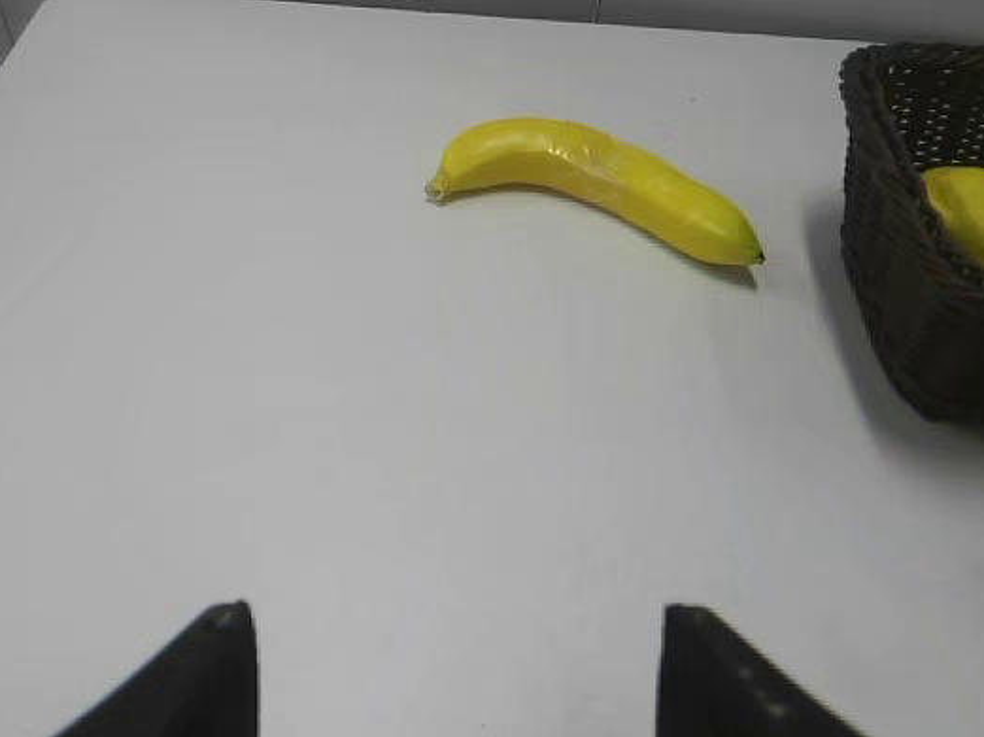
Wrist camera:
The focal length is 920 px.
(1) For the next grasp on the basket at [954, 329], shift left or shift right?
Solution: Right.
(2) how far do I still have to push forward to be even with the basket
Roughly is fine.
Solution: 10in.
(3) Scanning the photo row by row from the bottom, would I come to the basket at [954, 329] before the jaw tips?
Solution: No.
